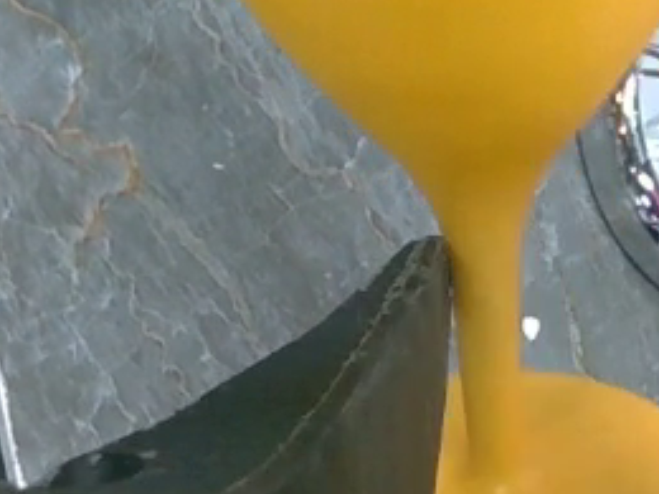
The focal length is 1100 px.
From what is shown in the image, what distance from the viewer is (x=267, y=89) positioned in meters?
0.321

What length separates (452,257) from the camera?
0.138 metres

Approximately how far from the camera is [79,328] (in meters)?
0.298

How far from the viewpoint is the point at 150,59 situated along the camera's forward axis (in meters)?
0.310

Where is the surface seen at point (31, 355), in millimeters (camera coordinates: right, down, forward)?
(-70, 25, 294)

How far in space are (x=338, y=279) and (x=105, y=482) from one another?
25.0 centimetres

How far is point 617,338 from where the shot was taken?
360mm

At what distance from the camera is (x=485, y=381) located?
0.505 feet

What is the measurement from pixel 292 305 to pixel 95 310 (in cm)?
5.2

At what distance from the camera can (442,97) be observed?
11.8cm

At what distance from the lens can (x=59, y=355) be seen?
0.296 metres

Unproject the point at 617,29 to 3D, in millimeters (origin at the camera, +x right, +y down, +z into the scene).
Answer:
(31, -23, 113)

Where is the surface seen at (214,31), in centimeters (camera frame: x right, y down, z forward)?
(-3.1, -6.0, 31.7)

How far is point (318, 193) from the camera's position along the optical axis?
324mm
